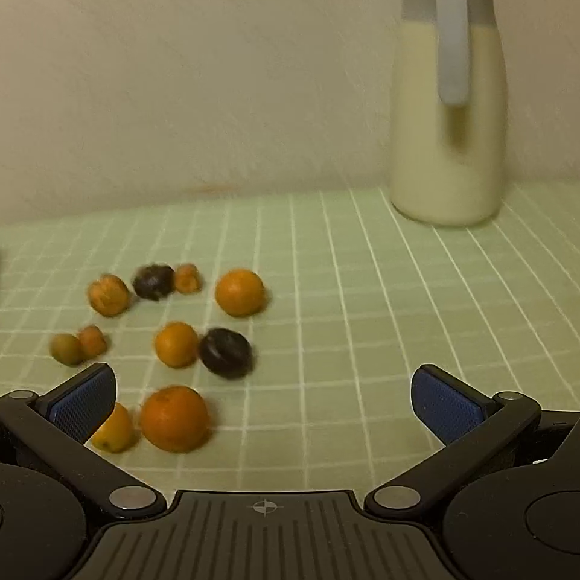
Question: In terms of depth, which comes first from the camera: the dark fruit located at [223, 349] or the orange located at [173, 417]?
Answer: the orange

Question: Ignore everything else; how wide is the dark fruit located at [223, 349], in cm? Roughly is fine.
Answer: 4 cm

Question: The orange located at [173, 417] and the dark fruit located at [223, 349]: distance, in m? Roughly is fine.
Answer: 0.07 m

